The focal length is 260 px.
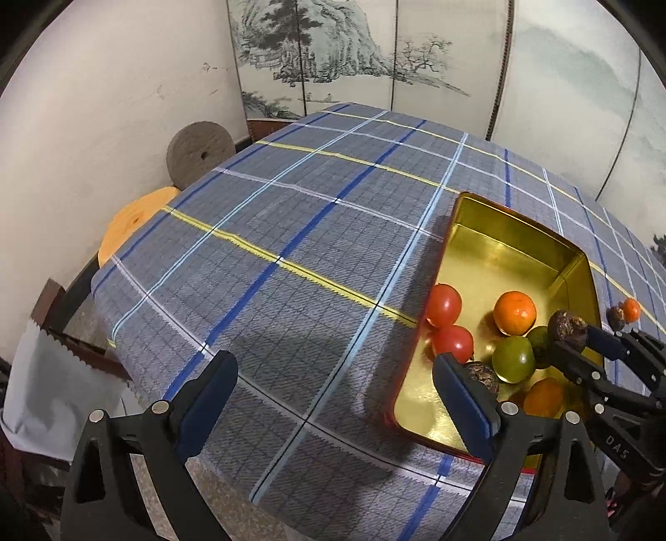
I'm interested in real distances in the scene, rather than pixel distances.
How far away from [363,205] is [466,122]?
788 mm

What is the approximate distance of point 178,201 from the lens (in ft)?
1.042

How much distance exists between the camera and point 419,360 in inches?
7.06

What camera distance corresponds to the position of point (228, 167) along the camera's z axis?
0.365m

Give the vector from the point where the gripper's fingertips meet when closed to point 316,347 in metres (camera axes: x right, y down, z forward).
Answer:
(-0.013, 0.016, 0.060)

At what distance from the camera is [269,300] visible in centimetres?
21.7

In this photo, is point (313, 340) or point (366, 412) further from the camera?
point (313, 340)

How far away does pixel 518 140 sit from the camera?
1.990ft

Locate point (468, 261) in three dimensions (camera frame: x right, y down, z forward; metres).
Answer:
(0.138, -0.021, 0.236)

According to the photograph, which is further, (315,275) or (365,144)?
(365,144)

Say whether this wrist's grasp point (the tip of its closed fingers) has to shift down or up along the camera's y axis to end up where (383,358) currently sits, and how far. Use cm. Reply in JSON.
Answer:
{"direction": "down", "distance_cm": 2.3}

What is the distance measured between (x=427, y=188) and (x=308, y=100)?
3.927 feet

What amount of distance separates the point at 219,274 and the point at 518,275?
31.3 cm

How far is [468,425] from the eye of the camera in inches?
2.76

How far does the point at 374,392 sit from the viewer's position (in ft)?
0.554

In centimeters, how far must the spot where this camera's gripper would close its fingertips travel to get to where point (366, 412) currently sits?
6.8

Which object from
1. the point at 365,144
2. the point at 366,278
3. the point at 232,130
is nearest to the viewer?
the point at 366,278

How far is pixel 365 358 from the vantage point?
7.28 inches

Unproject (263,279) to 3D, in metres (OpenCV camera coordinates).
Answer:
(-0.065, -0.003, 0.230)

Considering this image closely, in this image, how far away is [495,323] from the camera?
19.5cm

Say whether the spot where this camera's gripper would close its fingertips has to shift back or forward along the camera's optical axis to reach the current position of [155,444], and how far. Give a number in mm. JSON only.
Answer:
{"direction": "back", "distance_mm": 84}

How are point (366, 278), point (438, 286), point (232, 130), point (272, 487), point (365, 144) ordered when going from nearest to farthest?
1. point (272, 487)
2. point (438, 286)
3. point (366, 278)
4. point (365, 144)
5. point (232, 130)

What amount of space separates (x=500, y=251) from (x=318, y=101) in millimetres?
1280

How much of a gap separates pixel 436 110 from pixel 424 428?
3.463ft

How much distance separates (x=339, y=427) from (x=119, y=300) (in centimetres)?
26.8

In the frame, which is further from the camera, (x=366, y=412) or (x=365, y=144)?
(x=365, y=144)

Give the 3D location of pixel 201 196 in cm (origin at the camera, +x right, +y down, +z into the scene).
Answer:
(-19.2, -12.4, 32.0)
